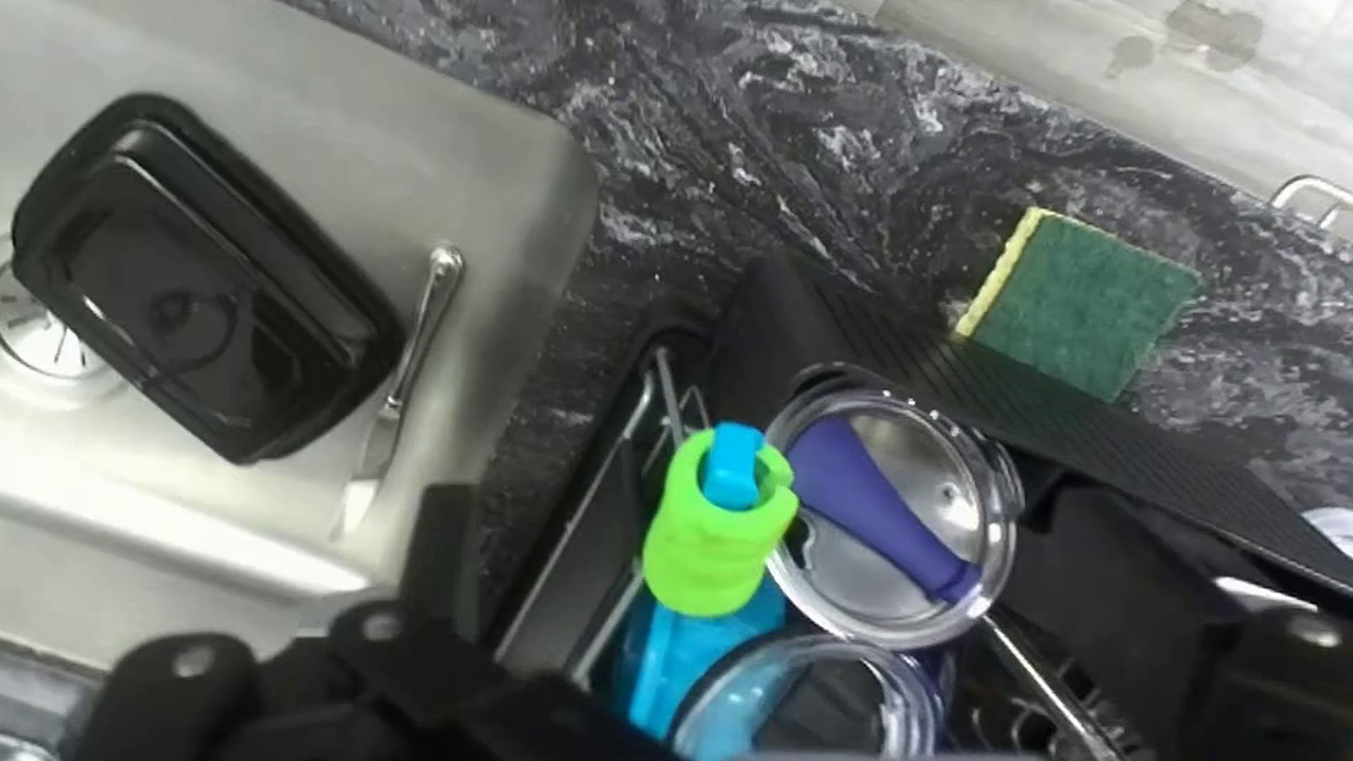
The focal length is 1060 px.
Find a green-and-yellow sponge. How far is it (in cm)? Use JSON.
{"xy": [1092, 301], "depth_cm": 47.5}
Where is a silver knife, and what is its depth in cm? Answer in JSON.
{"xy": [423, 325], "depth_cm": 63.7}
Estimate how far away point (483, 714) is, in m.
0.09
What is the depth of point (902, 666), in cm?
32.8
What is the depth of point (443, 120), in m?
0.58
